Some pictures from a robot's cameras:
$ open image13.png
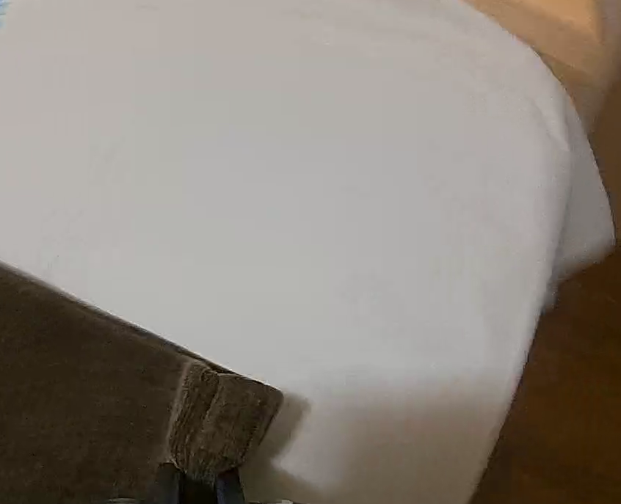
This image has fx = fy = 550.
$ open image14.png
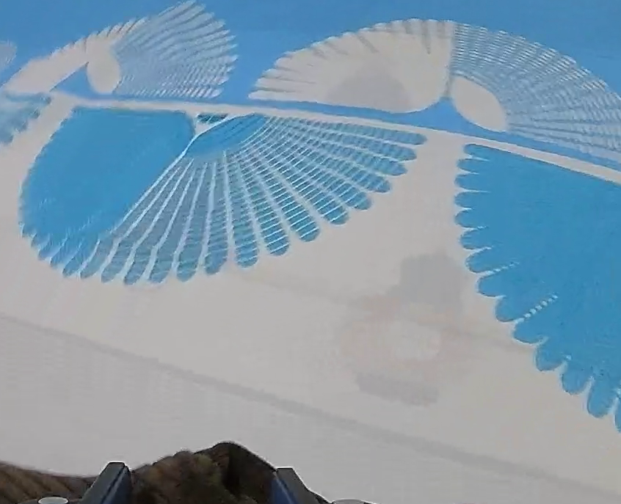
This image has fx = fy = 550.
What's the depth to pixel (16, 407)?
about 24.3 centimetres
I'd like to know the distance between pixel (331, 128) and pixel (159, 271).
about 14.6 centimetres
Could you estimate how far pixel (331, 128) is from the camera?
about 35.1 centimetres
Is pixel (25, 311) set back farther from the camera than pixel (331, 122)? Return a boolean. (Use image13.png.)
false
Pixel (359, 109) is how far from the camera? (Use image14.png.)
about 36.1 centimetres
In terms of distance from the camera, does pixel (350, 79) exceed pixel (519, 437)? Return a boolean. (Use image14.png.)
true
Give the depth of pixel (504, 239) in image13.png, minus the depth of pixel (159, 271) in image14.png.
-6.1 centimetres
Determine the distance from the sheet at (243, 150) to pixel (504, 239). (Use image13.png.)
about 12.4 centimetres
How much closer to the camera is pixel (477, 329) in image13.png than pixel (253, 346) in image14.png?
4.5 centimetres
